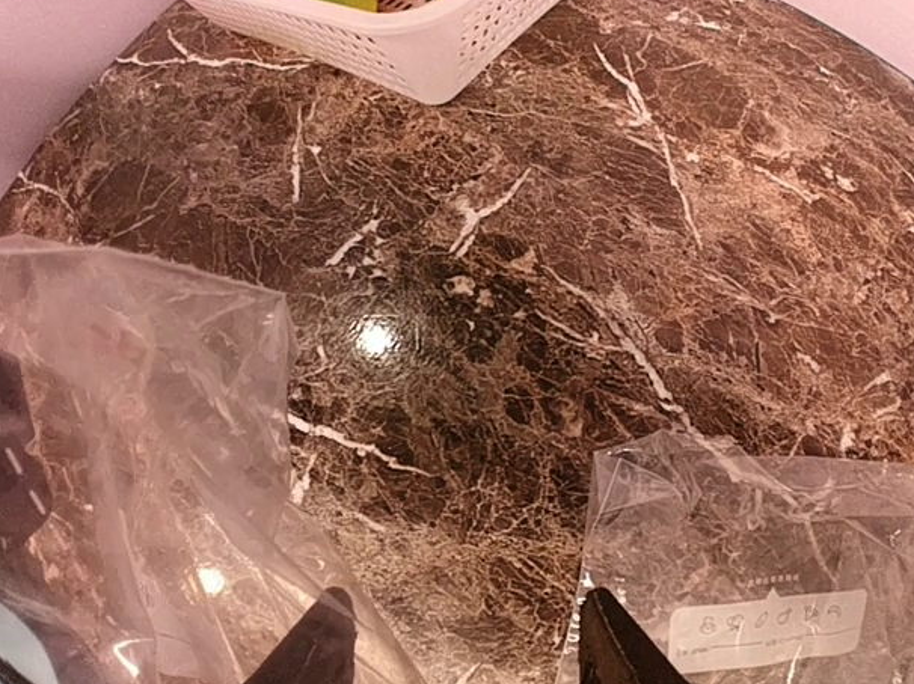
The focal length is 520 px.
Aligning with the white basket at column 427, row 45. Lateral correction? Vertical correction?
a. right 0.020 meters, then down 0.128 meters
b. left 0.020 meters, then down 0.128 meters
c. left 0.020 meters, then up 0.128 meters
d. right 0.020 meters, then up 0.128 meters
c
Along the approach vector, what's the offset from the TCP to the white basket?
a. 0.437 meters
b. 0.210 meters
b
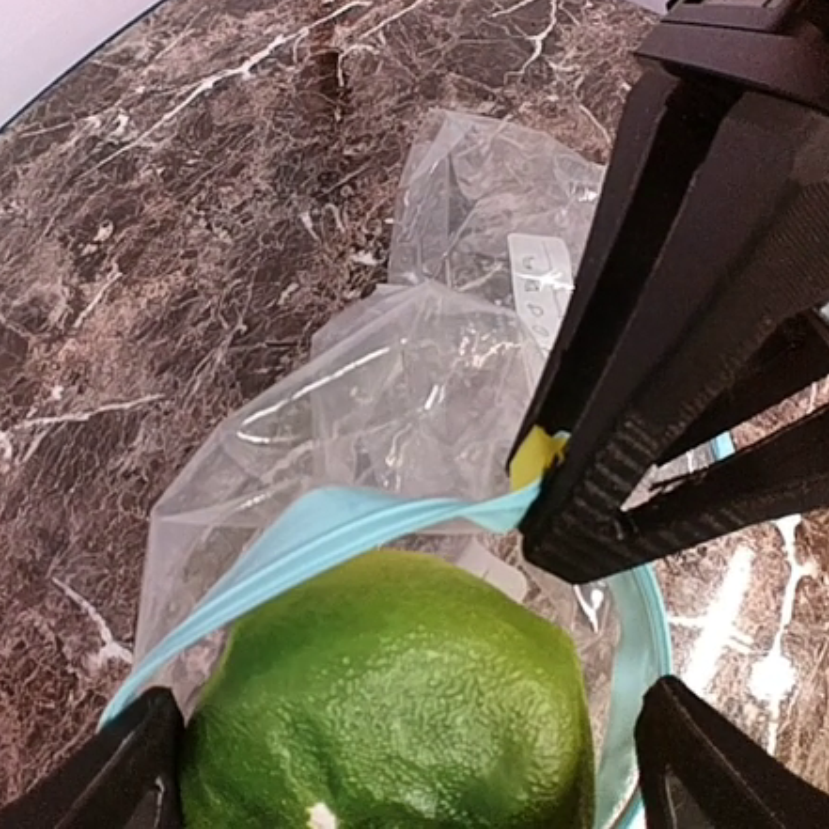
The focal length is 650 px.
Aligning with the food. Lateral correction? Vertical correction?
left 0.003 meters, then up 0.017 meters
